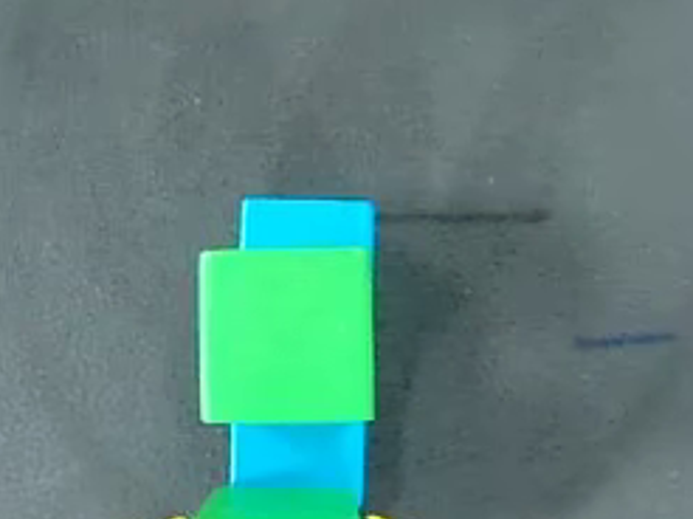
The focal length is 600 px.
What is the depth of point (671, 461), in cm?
15.1
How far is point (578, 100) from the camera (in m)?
0.161
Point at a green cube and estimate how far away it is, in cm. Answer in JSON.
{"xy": [283, 314], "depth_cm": 10.1}
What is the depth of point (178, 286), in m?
0.161
